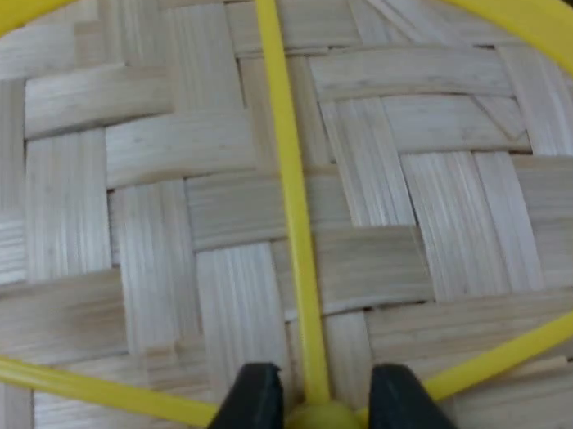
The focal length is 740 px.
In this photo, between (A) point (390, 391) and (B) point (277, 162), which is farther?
(B) point (277, 162)

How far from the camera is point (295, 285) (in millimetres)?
109

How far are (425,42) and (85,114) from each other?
0.191ft

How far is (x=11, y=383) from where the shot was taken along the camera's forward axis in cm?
10.8

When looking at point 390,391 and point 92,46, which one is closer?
point 390,391

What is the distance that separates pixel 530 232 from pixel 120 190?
0.211 feet

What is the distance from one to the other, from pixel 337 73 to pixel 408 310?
4.1 cm

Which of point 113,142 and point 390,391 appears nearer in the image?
point 390,391

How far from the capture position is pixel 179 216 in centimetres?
11.2

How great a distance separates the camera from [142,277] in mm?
111

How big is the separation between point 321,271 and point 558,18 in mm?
66

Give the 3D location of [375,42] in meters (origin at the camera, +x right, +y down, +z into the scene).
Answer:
(0.015, -0.029, 0.127)

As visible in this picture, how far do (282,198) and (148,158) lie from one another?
0.86 inches

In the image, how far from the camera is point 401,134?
0.120 meters

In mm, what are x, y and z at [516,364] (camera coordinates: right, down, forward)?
(35, 23, 113)

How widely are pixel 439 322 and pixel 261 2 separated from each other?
2.42 inches

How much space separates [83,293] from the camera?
4.35 inches

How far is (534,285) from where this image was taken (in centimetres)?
11.6

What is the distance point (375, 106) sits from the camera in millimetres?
121

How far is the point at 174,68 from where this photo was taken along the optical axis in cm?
12.2

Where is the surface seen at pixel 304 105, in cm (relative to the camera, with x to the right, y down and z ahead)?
(0.3, -1.8, 12.0)
